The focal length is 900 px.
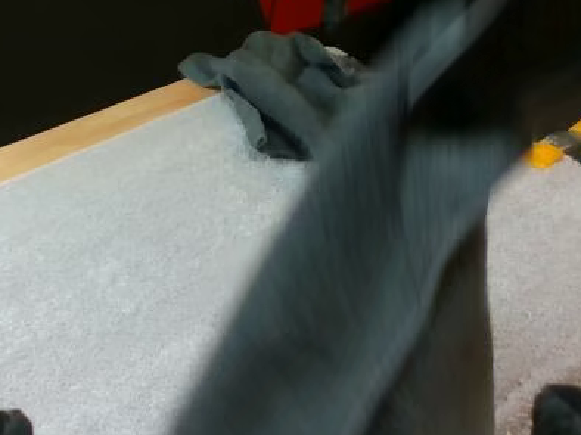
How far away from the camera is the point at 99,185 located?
697mm

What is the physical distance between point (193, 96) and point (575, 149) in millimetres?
334

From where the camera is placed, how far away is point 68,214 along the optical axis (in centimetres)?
65.8

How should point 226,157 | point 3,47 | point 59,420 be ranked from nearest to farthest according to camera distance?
point 59,420, point 226,157, point 3,47

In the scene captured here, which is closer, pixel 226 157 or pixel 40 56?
pixel 226 157

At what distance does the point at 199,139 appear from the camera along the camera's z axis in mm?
762

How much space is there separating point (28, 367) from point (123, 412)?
0.226ft

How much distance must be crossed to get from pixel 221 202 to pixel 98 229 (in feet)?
0.31

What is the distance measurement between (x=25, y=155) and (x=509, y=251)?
0.39 m

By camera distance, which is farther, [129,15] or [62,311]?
[129,15]

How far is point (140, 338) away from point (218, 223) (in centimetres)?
13.2

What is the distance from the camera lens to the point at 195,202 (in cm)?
67.8

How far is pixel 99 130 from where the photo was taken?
2.492 feet

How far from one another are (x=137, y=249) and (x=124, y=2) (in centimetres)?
83.0

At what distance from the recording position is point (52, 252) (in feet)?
2.03

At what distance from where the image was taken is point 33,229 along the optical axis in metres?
0.64

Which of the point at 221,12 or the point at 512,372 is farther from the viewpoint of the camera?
the point at 221,12

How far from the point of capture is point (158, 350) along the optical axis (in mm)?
544

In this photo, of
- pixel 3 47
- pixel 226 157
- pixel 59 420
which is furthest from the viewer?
pixel 3 47

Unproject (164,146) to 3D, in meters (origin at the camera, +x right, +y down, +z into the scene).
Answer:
(-0.105, -0.059, 0.744)

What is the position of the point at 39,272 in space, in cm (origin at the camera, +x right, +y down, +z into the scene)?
(-17.0, 3.7, 59.9)

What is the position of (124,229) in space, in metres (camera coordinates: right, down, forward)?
(-0.122, 0.009, 0.653)

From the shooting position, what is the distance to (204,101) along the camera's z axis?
811mm
